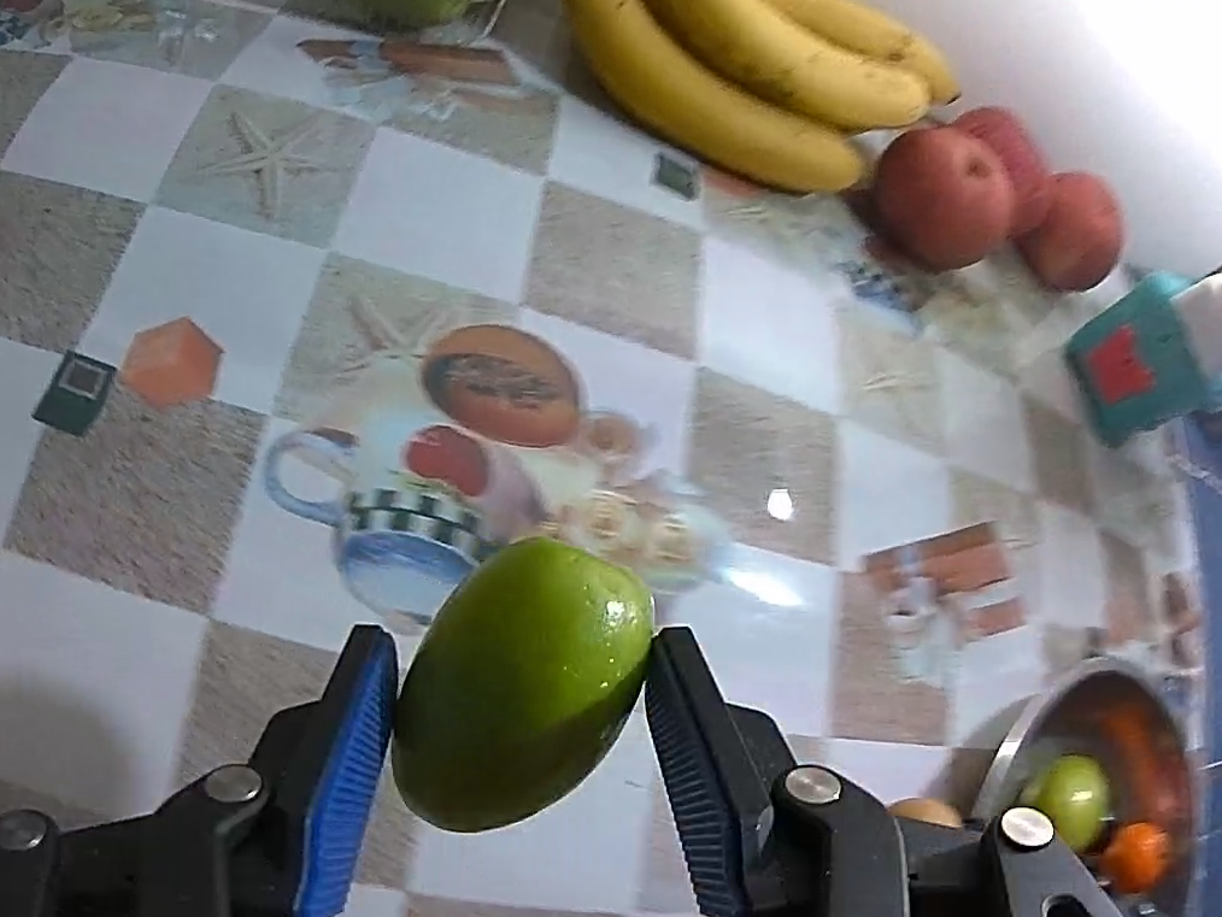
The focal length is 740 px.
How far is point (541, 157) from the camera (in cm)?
27.9
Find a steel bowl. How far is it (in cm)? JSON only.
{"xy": [1104, 713], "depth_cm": 25.4}
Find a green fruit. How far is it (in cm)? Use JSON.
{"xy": [529, 669], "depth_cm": 10.6}
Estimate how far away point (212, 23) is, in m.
0.264
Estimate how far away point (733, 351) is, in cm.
27.1
